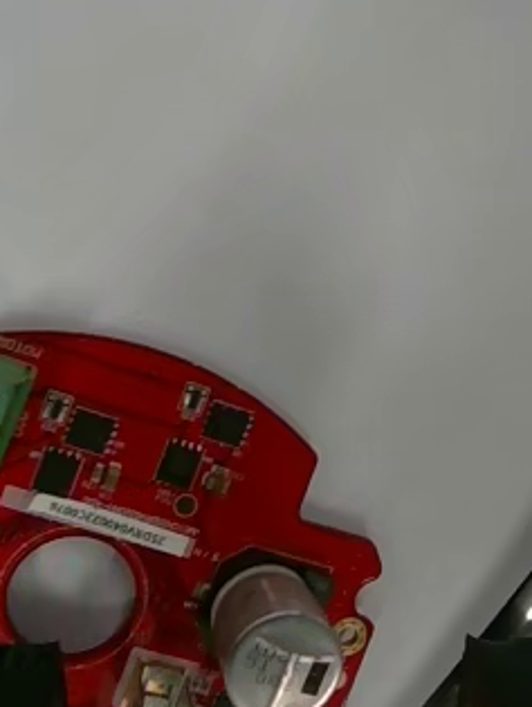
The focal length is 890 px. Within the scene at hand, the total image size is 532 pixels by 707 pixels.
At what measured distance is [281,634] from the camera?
0.118 meters

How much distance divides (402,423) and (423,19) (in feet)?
0.193

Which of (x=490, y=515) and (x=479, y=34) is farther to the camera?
(x=490, y=515)

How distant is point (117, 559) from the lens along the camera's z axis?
131 mm

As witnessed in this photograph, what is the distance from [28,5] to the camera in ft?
0.354

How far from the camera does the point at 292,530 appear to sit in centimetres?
13.4

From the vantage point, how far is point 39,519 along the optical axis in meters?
0.126

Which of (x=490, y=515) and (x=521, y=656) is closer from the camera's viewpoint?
(x=521, y=656)

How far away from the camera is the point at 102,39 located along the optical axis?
111 millimetres

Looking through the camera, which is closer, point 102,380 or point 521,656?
point 521,656

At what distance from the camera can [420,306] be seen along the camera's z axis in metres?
0.129

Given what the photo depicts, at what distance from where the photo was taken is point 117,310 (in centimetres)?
12.3

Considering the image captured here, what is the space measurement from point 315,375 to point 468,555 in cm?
4.0

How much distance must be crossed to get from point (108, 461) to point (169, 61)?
0.056 metres

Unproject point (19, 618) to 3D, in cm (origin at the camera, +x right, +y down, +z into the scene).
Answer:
(-3.5, 3.8, 13.1)

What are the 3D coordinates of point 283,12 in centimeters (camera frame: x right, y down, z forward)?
(0.2, -4.5, 11.3)

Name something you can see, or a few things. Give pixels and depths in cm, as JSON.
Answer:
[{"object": "circuit board", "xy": [182, 476], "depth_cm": 12.8}]

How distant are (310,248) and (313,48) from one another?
28mm
